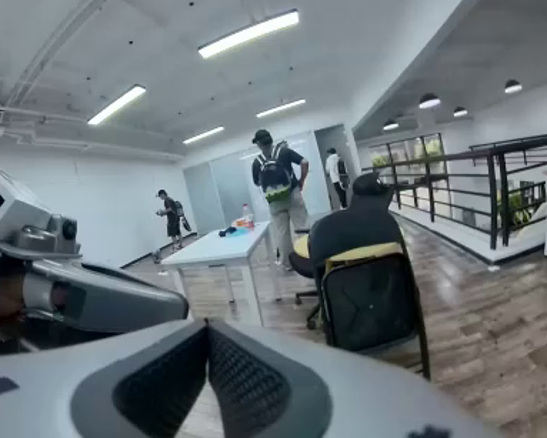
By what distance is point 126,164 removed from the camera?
14.534 ft

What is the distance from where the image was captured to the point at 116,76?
2.632 metres

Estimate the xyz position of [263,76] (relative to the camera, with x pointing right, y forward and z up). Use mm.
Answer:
(-84, 4562, 3354)

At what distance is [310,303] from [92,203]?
4.437 m

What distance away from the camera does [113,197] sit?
3.954 metres

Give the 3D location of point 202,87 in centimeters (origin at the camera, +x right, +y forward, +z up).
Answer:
(-147.5, 418.7, 299.6)

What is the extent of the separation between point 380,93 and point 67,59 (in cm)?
504.0

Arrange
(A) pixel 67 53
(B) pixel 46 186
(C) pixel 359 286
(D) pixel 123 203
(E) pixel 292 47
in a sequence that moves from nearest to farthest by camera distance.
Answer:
(C) pixel 359 286 < (A) pixel 67 53 < (B) pixel 46 186 < (E) pixel 292 47 < (D) pixel 123 203

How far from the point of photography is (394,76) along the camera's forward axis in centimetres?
271.1

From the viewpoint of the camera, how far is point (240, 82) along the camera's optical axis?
4523 millimetres

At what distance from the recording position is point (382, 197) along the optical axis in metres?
1.611

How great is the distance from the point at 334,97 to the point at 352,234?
567.0 cm

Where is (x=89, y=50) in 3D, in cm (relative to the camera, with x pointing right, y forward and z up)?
(-247.2, 182.5, 249.6)

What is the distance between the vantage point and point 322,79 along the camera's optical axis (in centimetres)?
518.6

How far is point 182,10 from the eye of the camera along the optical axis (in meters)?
1.966

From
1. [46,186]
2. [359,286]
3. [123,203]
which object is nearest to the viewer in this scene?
[359,286]

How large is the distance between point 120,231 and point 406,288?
5.046 meters

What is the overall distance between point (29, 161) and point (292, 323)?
4756 mm

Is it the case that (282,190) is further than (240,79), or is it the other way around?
(240,79)

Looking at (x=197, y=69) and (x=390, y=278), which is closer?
(x=390, y=278)

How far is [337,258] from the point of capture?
0.983 m

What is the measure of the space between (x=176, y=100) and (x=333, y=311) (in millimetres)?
5292

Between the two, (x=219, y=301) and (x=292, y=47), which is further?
(x=292, y=47)
